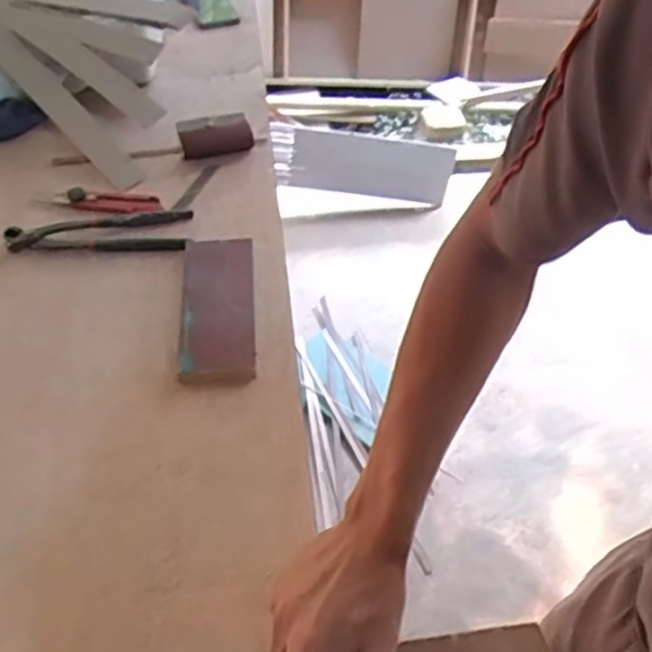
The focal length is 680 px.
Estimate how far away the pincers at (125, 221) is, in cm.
82.6
